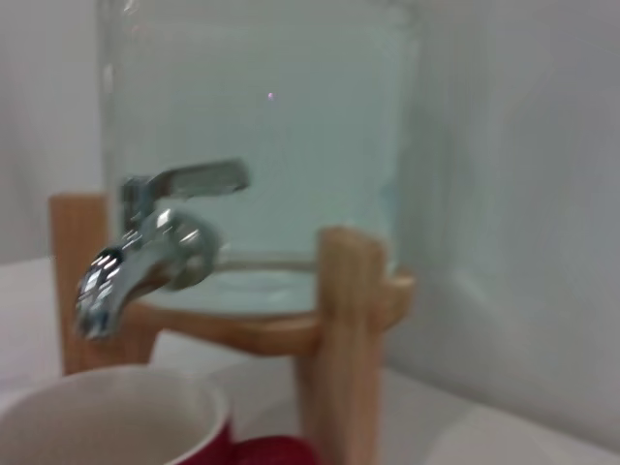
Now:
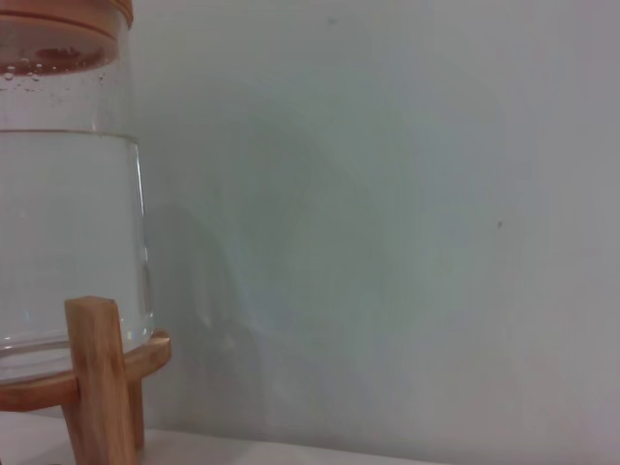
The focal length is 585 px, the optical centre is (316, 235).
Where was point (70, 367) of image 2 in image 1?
[307, 309]
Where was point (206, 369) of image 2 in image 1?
[424, 307]
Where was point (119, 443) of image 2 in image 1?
[363, 415]
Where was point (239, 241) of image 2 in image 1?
[495, 164]
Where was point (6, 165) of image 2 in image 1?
[263, 43]
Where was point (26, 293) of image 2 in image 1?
[269, 210]
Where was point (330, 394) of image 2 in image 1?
[587, 374]
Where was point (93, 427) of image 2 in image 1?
[333, 388]
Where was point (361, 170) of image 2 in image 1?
out of view
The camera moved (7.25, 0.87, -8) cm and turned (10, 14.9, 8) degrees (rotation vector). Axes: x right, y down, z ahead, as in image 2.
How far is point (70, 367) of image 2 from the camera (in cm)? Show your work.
Same point in image 1: (307, 309)
Lens distortion: small
Without the rotation = (307, 309) rotated by (-10, -14.9, -8) degrees = (166, 433)
Parallax in x = 166 - 70 = 96 px
Pixels from centre = 166 - 316 = -150 px
Depth = (focal length * move right - pixels from centre * move ahead) / parallax = (585 * 7.25 - (-150) * (-8)) / 96 = (4241.25 - 1200) / 96 = 3041.25 / 96 = 31.7 cm
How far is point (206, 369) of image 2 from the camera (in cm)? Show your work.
Same point in image 1: (424, 307)
Lens distortion: small
Without the rotation = (424, 307) rotated by (-10, -14.9, -8) degrees = (288, 407)
Parallax in x = 288 - 206 = 82 px
Pixels from centre = 288 - 316 = -28 px
Depth = (focal length * move right - pixels from centre * move ahead) / parallax = (585 * 7.25 - (-28) * (-8)) / 82 = (4241.25 - 224) / 82 = 4017.25 / 82 = 49.0 cm
